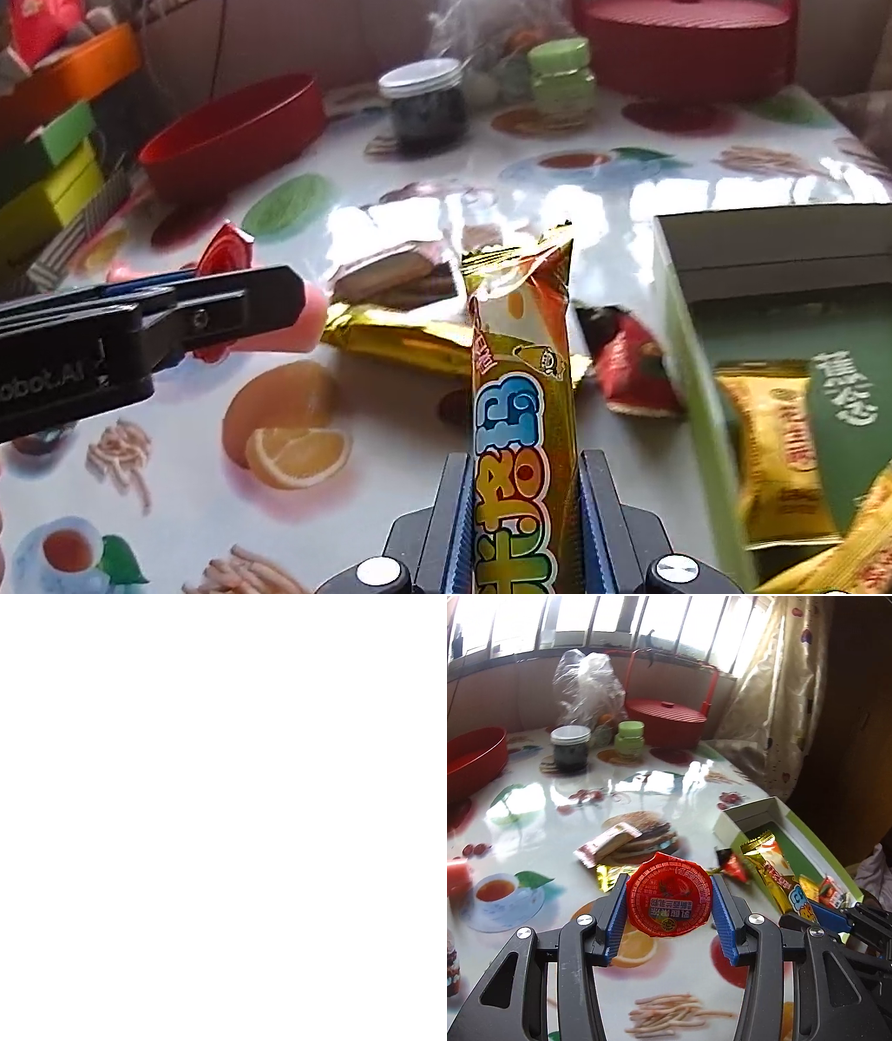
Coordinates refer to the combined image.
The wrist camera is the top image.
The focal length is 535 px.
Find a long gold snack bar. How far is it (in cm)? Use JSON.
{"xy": [522, 458], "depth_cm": 10.7}
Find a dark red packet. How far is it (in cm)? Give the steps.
Pixel: (628, 367)
Endpoints: (593, 373), (660, 348)
Size in the image = √((660 − 593)² + (373 − 348)²) = 72 px
Actual size ≈ 2.8 cm
Distance from the camera = focal length × actual size ÷ size in the image = 535 × 2.8 ÷ 72 = 20.8 cm
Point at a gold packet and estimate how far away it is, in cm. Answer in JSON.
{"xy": [392, 336], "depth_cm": 22.7}
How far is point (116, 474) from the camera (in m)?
0.218
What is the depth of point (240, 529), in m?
0.191
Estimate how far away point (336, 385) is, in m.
0.242
